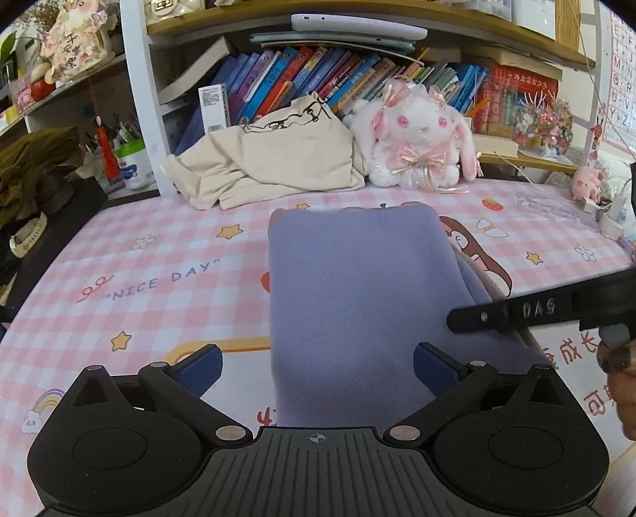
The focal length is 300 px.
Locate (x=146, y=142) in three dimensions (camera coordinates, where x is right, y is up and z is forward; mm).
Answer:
(-311, 238, 433)

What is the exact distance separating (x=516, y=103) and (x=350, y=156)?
416 mm

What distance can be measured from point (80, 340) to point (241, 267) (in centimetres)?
21.1

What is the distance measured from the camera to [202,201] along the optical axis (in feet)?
1.43

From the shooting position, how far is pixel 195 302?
0.938 feet

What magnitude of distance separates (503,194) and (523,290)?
10.30 inches

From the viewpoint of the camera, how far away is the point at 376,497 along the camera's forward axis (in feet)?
0.14

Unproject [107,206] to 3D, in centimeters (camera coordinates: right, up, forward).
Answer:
(-45.5, 14.5, 51.0)

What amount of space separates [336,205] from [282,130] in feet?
0.58

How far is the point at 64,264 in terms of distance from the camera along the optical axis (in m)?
0.36

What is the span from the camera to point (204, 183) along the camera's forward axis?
17.20 inches

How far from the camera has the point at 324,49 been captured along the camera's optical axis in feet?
1.40

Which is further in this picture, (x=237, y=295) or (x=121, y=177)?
(x=121, y=177)

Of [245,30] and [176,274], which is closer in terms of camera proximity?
[176,274]

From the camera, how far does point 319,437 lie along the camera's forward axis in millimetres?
59

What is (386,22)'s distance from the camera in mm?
321

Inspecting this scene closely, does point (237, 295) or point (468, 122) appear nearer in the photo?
point (237, 295)
